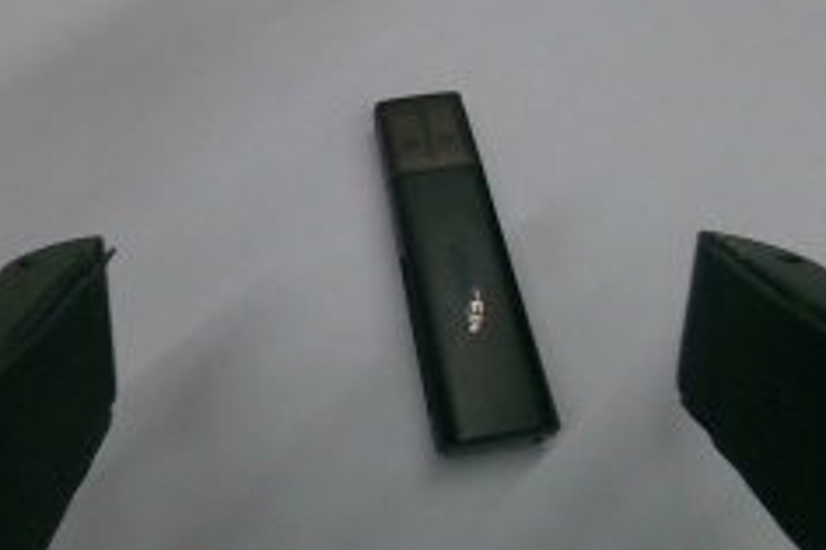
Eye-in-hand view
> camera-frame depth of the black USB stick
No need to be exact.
11 centimeters
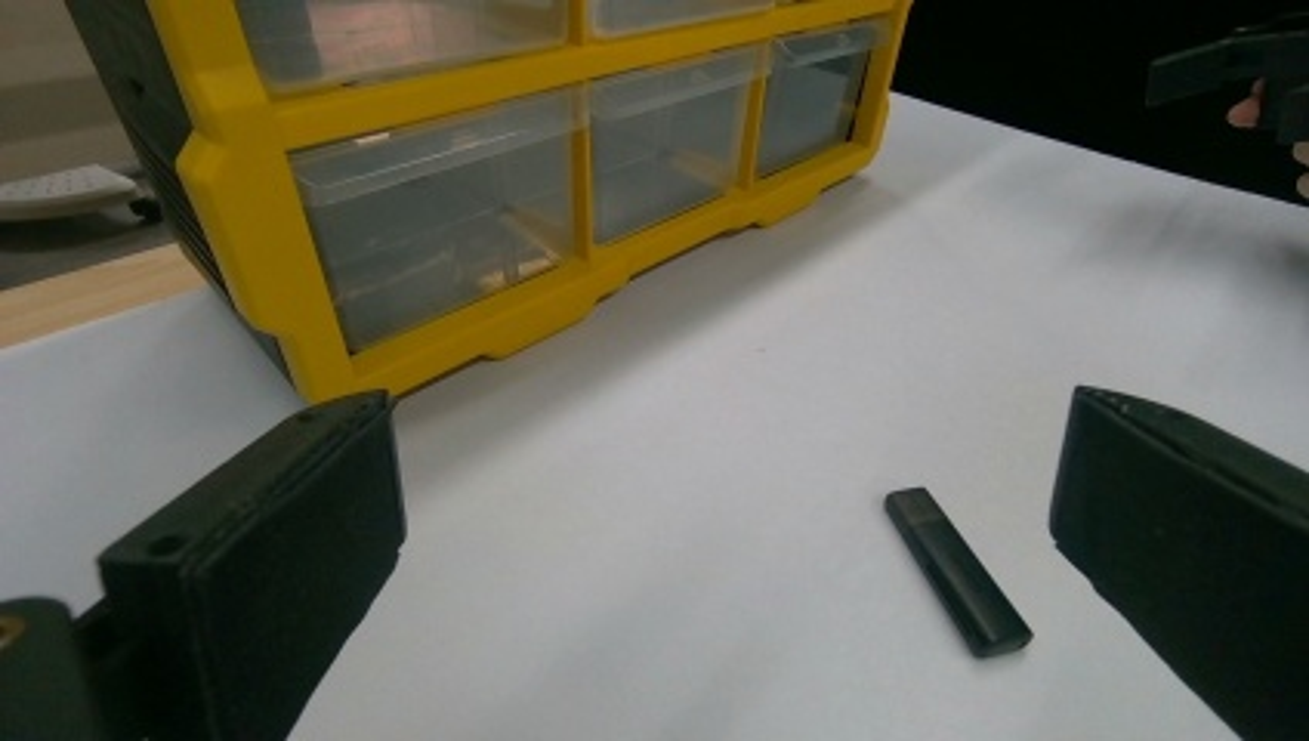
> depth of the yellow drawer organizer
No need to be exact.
23 centimeters
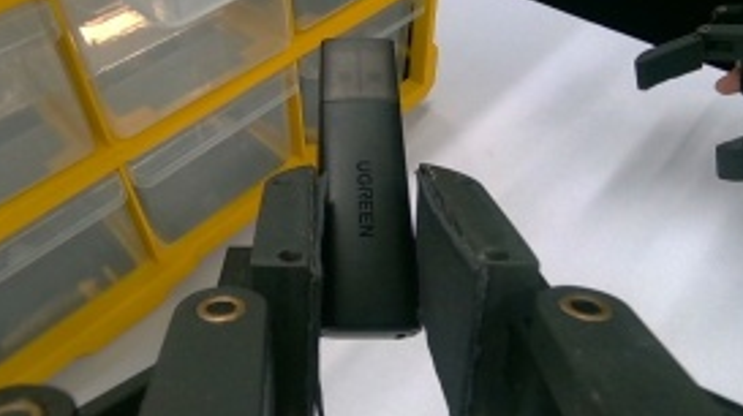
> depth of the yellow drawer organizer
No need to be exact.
23 centimeters
